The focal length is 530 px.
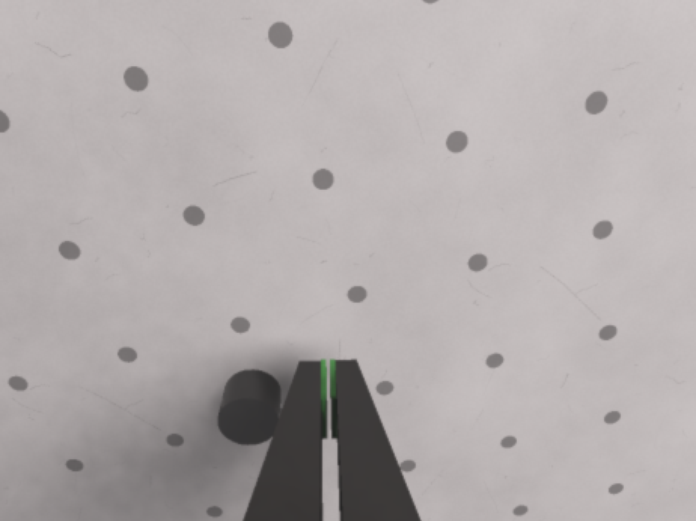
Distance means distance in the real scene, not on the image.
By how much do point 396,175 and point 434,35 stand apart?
42 millimetres

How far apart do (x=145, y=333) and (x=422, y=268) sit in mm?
102

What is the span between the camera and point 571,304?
19.5cm

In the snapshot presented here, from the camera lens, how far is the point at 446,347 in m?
0.20

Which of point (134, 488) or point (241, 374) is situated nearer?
point (241, 374)

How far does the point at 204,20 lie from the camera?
148mm

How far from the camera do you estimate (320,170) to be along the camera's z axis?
6.60 inches

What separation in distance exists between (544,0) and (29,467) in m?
0.25

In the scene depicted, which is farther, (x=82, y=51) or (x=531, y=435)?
(x=531, y=435)

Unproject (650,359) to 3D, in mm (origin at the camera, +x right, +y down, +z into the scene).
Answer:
(119, 39, 208)

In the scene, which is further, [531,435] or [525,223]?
[531,435]

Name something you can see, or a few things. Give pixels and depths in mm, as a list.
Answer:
- cap (250,407): 185 mm

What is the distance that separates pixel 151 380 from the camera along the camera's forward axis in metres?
0.20

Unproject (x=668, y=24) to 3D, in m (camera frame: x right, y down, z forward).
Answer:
(0.093, -0.069, 0.156)

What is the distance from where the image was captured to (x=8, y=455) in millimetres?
209

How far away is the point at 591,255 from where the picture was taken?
0.19m

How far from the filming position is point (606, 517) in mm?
247

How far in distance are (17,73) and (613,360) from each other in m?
0.23
